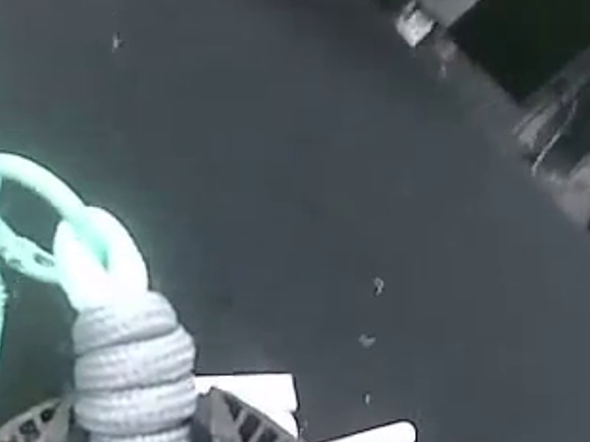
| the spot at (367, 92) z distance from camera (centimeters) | 51.2 |
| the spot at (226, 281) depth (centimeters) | 40.4 |
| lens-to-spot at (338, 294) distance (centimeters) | 43.3 |
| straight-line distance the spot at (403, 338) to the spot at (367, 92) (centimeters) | 15.2 |
